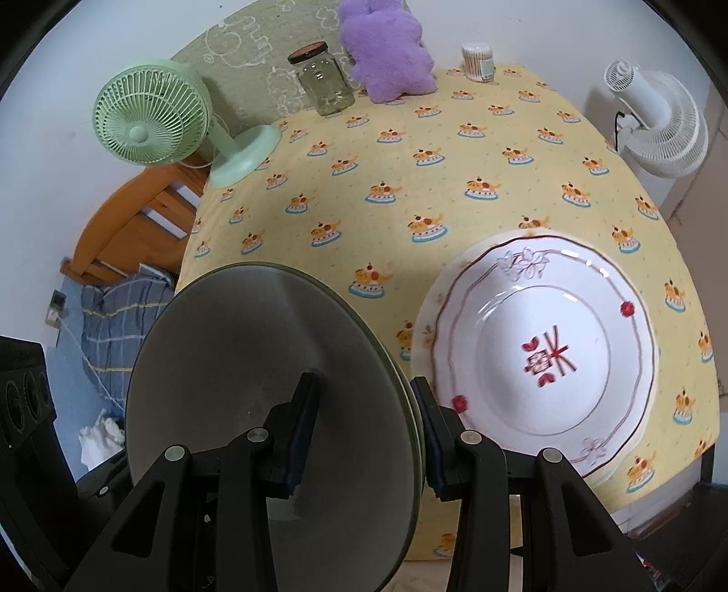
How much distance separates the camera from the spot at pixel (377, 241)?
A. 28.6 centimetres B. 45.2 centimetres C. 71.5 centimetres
A
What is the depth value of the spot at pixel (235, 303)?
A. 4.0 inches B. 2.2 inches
A
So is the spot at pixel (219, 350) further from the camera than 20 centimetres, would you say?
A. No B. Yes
A
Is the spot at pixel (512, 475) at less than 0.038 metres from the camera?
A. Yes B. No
B
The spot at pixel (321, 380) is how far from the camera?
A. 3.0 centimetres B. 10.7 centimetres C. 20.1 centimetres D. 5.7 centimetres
B
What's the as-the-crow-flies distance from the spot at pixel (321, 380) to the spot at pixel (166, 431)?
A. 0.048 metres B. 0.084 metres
B
